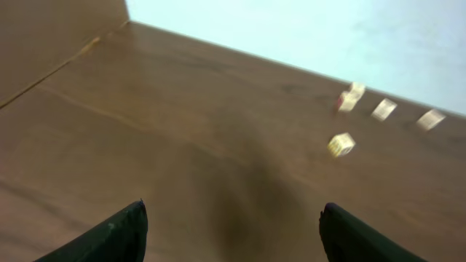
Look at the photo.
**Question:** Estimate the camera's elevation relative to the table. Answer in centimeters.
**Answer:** Approx. 38.3cm

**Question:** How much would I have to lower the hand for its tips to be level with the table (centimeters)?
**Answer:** Approx. 28.9cm

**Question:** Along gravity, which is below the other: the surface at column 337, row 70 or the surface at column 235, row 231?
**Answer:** The surface at column 235, row 231

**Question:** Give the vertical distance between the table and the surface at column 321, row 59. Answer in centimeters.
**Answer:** Approx. 4.6cm

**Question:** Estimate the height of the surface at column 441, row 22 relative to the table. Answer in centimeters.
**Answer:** Approx. 19.0cm

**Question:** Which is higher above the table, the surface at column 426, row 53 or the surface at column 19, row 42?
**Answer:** The surface at column 426, row 53

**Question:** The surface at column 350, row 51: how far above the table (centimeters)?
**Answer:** Approx. 8.5cm

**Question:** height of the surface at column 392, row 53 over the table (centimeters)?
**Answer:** Approx. 10.7cm

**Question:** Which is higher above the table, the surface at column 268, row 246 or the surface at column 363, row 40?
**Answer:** The surface at column 363, row 40

